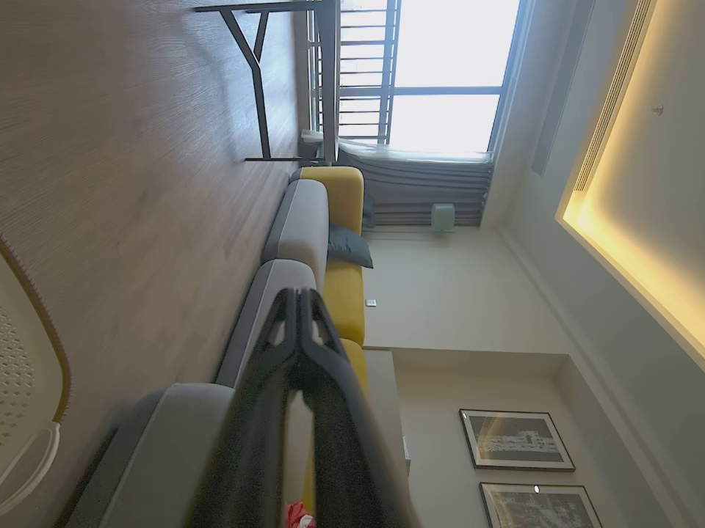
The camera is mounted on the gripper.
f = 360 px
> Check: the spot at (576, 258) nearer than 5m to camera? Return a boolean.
true
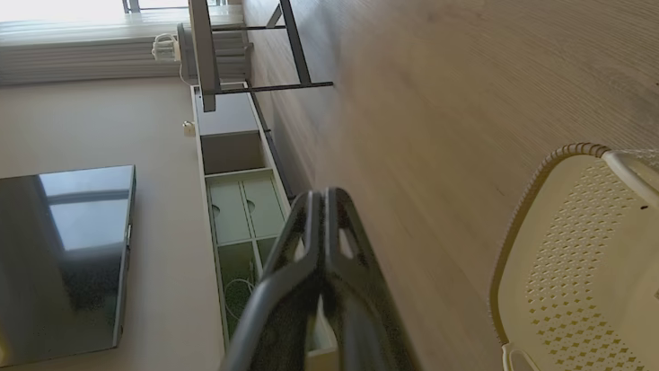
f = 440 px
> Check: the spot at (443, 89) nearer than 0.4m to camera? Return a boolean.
false
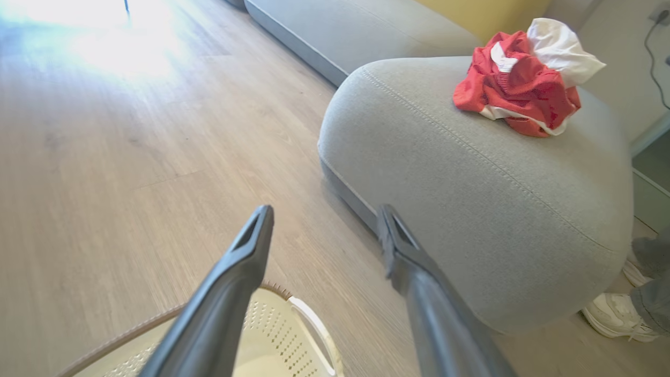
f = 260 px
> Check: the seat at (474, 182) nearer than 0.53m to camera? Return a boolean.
true
